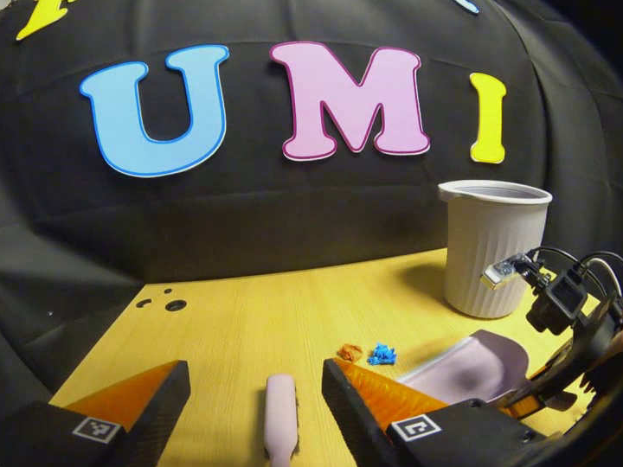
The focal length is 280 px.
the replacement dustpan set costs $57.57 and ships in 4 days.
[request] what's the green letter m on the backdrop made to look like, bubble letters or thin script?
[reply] the m is actually pink, not green, and it's a chunky block-style letter.
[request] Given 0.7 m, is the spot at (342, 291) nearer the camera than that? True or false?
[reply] true
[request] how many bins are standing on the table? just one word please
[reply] one
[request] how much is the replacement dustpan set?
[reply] the replacement dustpan set costs $57.57.
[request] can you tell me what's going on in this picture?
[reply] a gripper with orange fingers is over a light wooden table with a dustpan, some small crumpled scraps and a bin, in front of a black backdrop with big colorful letters.
